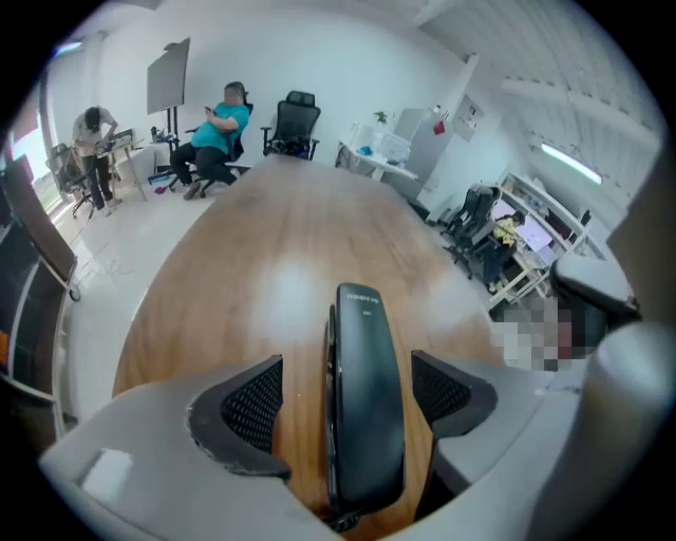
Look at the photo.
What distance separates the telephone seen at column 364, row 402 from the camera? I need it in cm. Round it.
8 cm
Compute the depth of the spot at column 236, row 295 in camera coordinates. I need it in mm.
147 mm
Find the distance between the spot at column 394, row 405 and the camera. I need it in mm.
81 mm
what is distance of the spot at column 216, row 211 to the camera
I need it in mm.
214 mm
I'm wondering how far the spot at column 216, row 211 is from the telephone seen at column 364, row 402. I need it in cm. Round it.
31 cm
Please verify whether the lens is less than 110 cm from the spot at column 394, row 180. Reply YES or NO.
NO
